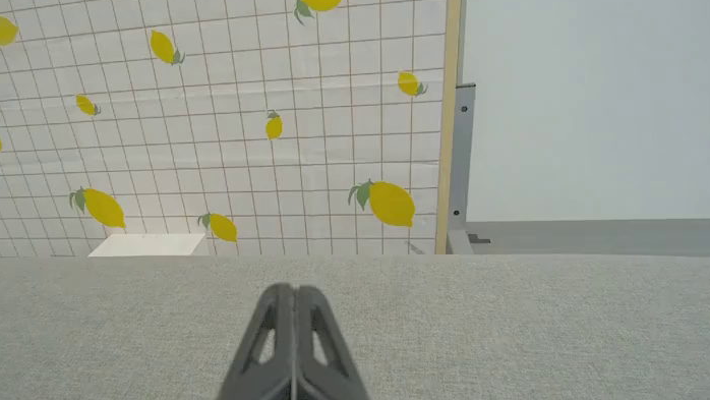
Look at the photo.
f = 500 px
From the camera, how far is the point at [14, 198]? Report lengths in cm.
98.8 cm.

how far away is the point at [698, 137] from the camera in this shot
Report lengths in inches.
40.5 in.

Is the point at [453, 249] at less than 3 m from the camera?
Yes.

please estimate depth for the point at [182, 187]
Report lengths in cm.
94.8 cm.

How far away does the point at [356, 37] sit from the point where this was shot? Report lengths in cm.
82.6 cm.

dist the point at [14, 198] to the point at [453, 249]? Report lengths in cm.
92.5 cm.

